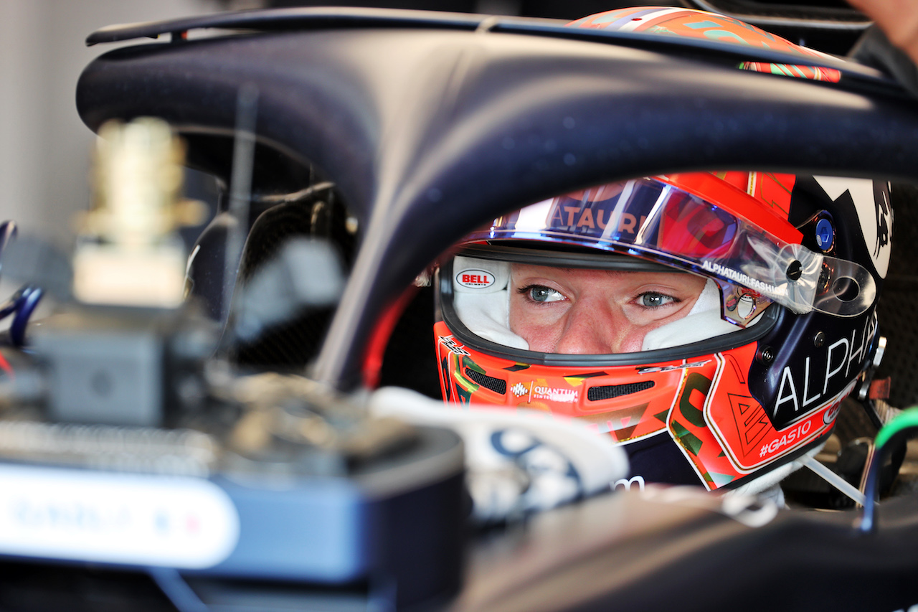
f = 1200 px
distance from point [318, 523] to the helmet air vent seen at [617, 390] is roughly 39 cm
The helmet air vent seen at [617, 390] appears at a camera distance of 74 cm.
The driver's helmet seen at [717, 294] appears at a camera distance of 79 cm.
The front-to-back separation from point [318, 523] back to the helmet visor seen at [691, 242] is 35 cm.
